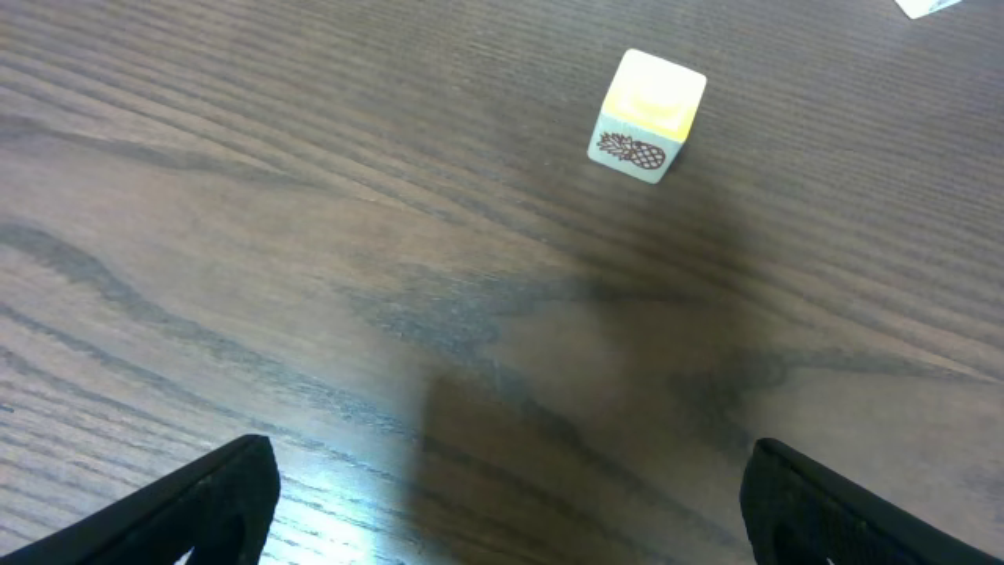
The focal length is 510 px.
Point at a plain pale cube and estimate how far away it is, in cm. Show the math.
Position in the image: (656, 88)
Edges: (624, 171), (668, 62)
Size in pixels = sqrt((668 - 624)^2 + (171 - 62)^2) = 118 px
Actual size: about 4.0 cm
Distance = focal length * actual size / size in pixels = 510 * 4.0 / 118 = 17.3 cm
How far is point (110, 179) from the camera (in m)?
0.19
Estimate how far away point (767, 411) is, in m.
0.17
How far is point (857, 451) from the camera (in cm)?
16.9
